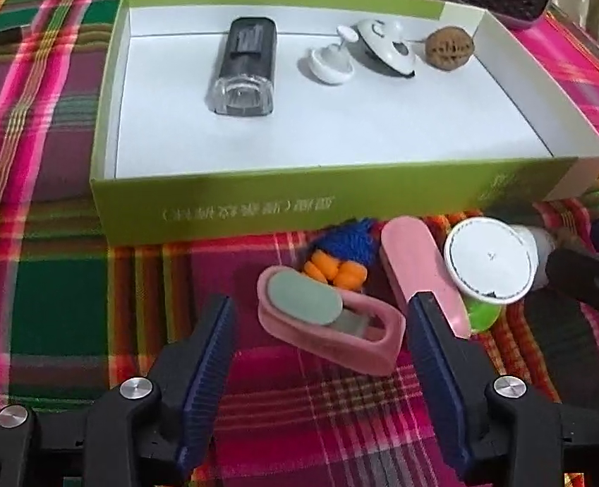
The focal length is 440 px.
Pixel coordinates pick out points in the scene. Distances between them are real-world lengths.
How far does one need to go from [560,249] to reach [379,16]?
0.184m

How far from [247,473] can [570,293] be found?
0.423ft

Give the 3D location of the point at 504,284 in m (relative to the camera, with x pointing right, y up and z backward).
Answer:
(0.066, -0.015, -0.131)

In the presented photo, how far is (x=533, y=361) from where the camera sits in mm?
151

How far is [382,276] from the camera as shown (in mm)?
160

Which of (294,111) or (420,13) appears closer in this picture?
(294,111)

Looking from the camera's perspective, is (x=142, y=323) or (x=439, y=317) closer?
(x=439, y=317)

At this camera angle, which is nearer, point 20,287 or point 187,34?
point 20,287

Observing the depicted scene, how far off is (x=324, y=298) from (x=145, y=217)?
0.208 ft

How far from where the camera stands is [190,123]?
0.186 m

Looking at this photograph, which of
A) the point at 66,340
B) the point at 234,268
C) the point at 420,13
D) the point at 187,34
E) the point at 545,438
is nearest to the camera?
the point at 545,438

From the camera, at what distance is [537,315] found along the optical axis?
16.3 cm

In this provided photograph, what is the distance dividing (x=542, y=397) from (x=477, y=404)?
0.014 meters

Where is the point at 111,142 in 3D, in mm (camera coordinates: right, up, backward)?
(-75, 38, -157)

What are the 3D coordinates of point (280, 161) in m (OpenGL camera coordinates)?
(-0.008, 0.035, -0.184)

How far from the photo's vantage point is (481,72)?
10.28 inches

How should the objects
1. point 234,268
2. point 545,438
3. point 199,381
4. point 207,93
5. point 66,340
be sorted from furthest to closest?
1. point 207,93
2. point 234,268
3. point 66,340
4. point 199,381
5. point 545,438

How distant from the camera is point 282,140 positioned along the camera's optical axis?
191 mm

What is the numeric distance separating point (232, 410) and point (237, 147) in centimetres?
10.9

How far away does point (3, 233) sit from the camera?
0.464 feet

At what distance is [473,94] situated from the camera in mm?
243

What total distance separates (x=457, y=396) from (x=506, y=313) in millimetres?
97

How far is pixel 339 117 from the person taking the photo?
0.207 metres
